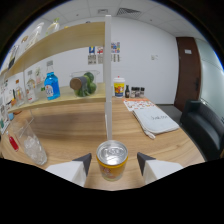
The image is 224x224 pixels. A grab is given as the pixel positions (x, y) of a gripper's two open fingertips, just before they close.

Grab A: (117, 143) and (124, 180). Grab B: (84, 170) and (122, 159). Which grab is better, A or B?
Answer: A

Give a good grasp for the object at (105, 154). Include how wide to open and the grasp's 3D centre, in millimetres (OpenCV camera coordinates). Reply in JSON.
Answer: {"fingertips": [[92, 160], [131, 159]], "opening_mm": 74, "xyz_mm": [0, 90, 145]}

